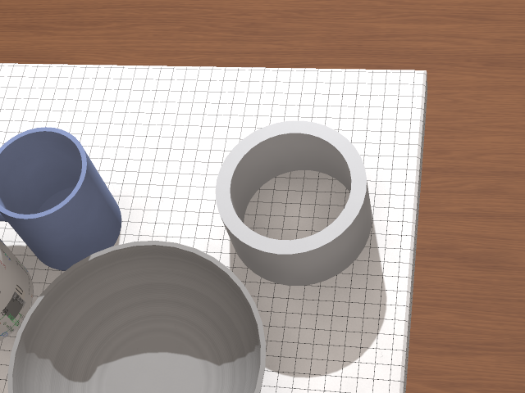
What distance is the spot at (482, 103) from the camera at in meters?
1.70m.

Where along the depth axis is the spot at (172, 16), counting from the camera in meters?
1.90m.

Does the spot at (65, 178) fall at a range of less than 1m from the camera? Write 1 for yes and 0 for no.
1

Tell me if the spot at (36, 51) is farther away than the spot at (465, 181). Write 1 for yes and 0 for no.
1

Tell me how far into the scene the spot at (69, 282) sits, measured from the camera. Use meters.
0.64m.

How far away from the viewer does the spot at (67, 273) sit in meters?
0.64m.

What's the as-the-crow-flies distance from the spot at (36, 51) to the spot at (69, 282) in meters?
1.34m.

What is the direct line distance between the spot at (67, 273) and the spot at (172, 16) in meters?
1.31m.

